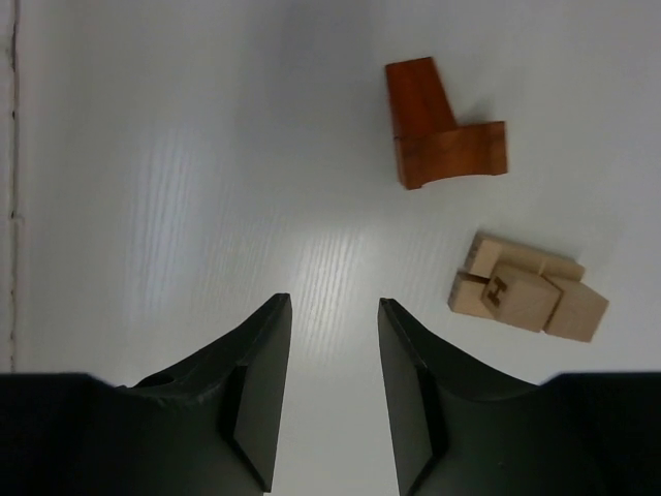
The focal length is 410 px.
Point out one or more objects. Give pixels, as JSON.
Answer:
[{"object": "reddish-brown block", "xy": [443, 141]}]

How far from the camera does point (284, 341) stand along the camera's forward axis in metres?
0.137

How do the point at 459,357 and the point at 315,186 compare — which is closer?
the point at 459,357

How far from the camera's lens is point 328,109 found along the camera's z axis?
247 mm

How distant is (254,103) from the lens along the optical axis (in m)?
0.245

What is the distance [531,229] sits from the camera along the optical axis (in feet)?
0.889

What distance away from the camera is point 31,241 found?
0.880ft

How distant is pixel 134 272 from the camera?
27.6 cm

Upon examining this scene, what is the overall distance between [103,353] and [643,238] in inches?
15.33

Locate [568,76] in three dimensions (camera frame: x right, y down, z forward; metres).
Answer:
(0.139, -0.106, 0.243)

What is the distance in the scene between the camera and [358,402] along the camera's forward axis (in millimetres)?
311

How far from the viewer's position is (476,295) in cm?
27.0

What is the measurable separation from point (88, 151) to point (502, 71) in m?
0.259

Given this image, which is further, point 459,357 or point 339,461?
point 339,461

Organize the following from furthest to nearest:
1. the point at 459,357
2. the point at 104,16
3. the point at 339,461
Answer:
the point at 339,461
the point at 104,16
the point at 459,357

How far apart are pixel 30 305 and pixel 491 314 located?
32.0 centimetres

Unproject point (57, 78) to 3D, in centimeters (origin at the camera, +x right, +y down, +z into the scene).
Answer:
(-16.7, -10.4, 23.9)

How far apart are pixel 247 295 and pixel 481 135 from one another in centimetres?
18.2
